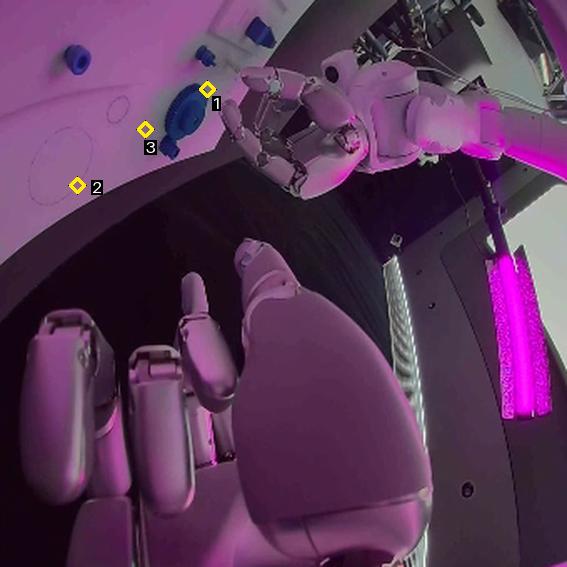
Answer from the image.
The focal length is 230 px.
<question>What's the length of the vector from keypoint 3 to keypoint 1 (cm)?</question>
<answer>8.6</answer>
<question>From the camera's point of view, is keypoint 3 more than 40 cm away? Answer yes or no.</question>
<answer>no</answer>
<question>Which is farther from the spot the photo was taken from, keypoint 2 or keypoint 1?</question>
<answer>keypoint 1</answer>
